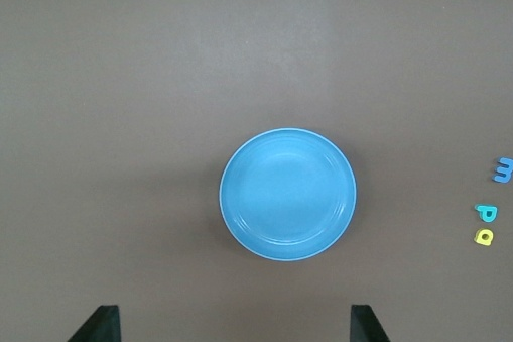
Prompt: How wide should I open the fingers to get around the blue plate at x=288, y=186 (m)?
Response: Width-wise, the blue plate at x=288, y=186 comes in at 0.195 m.

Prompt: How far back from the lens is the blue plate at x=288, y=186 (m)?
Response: The depth of the blue plate at x=288, y=186 is 0.579 m.

